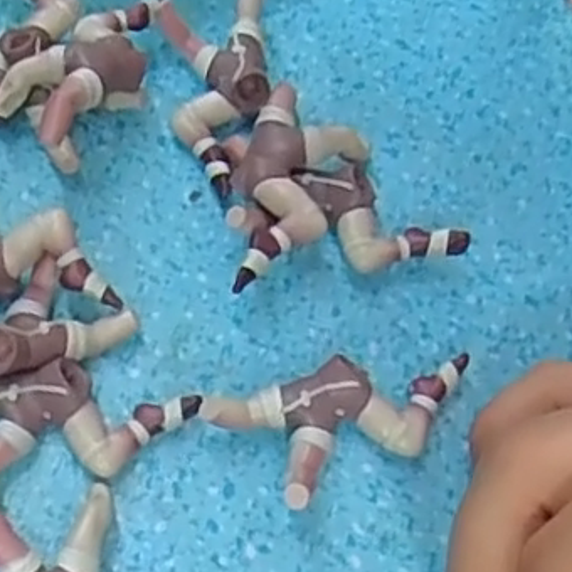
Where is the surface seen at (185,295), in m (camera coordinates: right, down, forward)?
(-0.024, 0.002, 0.232)

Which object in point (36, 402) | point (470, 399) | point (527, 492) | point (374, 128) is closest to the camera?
point (527, 492)

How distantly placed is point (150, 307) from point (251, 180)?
0.123 feet

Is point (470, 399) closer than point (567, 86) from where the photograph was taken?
Yes

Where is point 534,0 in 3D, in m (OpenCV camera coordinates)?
(0.069, -0.080, 0.285)

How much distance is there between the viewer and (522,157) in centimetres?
25.9

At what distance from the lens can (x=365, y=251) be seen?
23.0cm

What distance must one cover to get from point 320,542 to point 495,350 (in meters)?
0.062

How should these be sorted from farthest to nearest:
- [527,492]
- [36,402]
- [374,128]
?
[374,128]
[36,402]
[527,492]

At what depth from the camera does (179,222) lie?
0.787 ft

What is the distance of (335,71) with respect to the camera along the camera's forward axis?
0.262m

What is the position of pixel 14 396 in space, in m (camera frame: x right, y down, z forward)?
(-0.057, 0.023, 0.204)

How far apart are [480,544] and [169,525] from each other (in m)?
0.064

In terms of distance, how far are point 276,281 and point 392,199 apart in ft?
0.119

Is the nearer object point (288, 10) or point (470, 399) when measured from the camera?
point (470, 399)

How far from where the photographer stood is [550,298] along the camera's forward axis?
0.243 meters

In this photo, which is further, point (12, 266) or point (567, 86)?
point (567, 86)

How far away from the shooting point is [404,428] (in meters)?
0.215

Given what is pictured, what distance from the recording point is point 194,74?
0.846 feet

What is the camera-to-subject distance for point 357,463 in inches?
8.61

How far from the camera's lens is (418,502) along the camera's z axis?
0.217 metres

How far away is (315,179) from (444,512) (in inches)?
3.17

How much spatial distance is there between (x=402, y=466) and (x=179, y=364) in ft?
0.177
